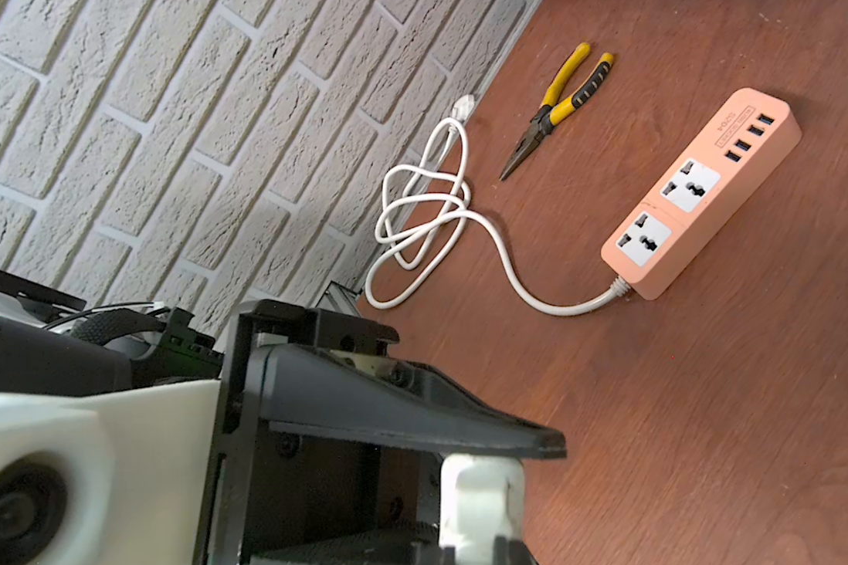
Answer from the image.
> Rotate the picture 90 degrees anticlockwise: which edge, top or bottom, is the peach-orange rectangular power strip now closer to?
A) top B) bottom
A
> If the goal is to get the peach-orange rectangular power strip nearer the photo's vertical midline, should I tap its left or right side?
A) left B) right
B
